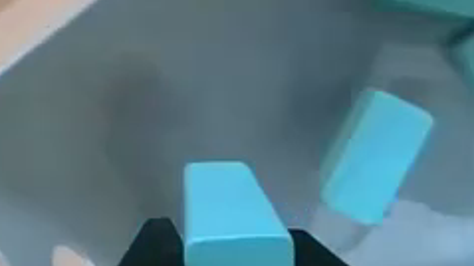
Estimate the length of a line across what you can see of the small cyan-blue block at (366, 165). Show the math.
Actual size ≈ 2.9 cm
Opposite edges: (343, 213), (400, 99)
Size in the image = √((400 - 343)² + (213 - 99)²) = 127 px
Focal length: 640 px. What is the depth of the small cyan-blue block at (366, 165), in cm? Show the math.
Depth = focal length · actual size / size in the image = 640 · 2.9 / 127 = 14.6 cm
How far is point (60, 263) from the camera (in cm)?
16.6
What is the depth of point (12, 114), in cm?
15.8
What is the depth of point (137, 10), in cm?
15.6
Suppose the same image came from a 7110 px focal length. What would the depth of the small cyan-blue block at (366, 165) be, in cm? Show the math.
Depth = focal length · actual size / size in the image = 7110 · 2.9 / 127 = 162.4 cm
